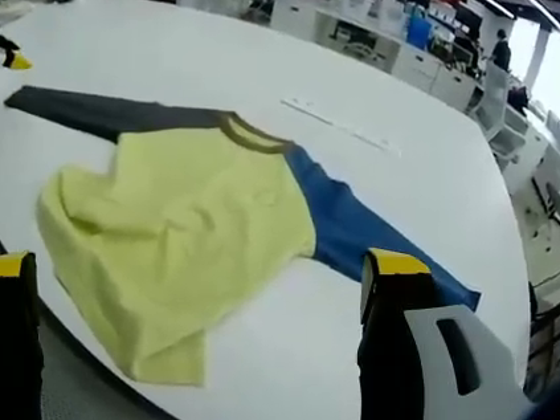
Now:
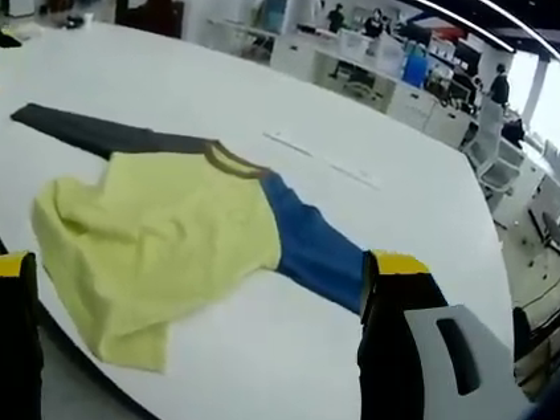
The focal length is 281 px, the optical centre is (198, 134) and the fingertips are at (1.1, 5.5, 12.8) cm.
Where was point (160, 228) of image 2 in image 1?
[183, 220]
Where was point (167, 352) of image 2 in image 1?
[205, 362]
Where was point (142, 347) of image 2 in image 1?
[178, 361]
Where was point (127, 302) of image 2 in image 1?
[156, 313]
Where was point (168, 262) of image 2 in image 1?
[196, 260]
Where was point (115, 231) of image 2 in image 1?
[133, 227]
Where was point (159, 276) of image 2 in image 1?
[187, 276]
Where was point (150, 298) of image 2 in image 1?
[181, 305]
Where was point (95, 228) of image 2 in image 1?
[111, 227]
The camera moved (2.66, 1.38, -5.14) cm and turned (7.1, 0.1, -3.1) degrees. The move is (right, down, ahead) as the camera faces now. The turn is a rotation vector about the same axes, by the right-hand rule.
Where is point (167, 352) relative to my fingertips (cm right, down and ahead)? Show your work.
Same point in image 1: (205, 362)
Lens distortion: too large to triangulate
Depth by eye ≈ 21.9 cm
Right of the camera ≈ -3.2 cm
Down from the camera ≈ 22.1 cm
Offset = (right, down, depth) - fingertips = (-3.2, 22.1, 21.9) - (1.1, 5.5, 12.8) = (-4.3, 16.6, 9.1) cm
Is that point where the fingertips would close? no
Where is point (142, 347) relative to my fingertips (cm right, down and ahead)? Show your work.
Same point in image 1: (178, 361)
Lens distortion: too large to triangulate
Depth by eye ≈ 21.7 cm
Right of the camera ≈ -5.7 cm
Down from the camera ≈ 21.4 cm
Offset = (right, down, depth) - fingertips = (-5.7, 21.4, 21.7) - (1.1, 5.5, 12.8) = (-6.8, 15.9, 8.9) cm
Is that point where the fingertips would close? no
